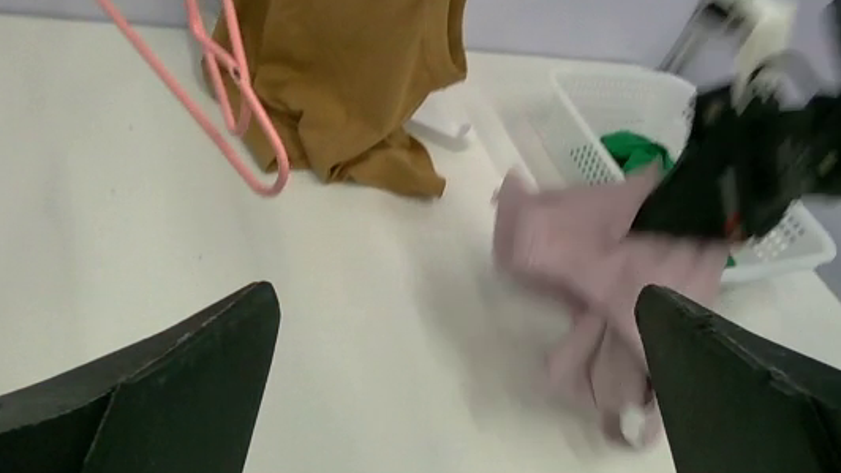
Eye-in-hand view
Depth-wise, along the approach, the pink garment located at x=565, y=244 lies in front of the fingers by 20 cm.
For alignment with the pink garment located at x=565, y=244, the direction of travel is right.
